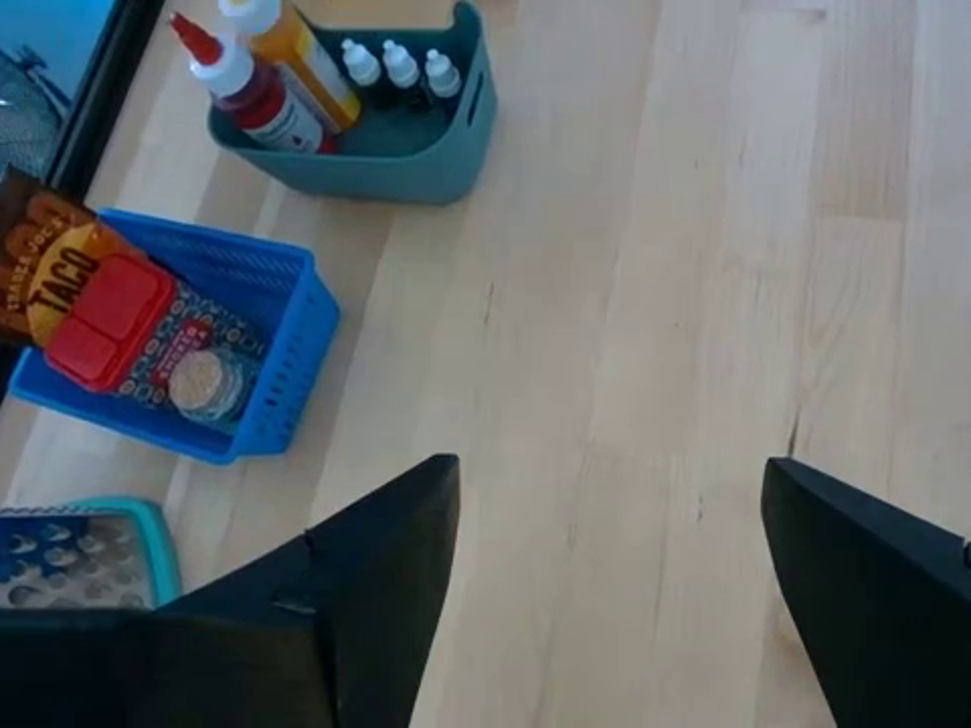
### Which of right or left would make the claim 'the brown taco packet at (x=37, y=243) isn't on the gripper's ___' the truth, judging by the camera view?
Right

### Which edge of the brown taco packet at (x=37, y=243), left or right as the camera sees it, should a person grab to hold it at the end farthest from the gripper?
Left

